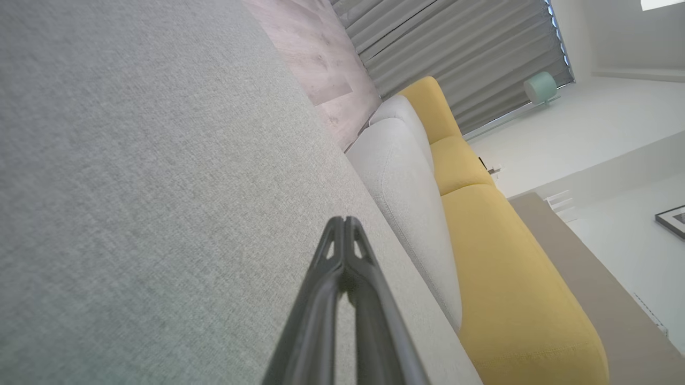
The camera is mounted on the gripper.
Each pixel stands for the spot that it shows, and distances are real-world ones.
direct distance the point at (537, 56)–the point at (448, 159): 6.8 feet
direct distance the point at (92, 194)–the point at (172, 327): 0.2 feet
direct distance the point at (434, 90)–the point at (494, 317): 7.7 feet
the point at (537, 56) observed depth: 9.5 feet
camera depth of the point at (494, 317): 2.7 feet
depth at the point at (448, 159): 6.9 feet
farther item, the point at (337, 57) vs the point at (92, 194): the point at (337, 57)
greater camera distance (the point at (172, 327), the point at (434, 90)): the point at (434, 90)
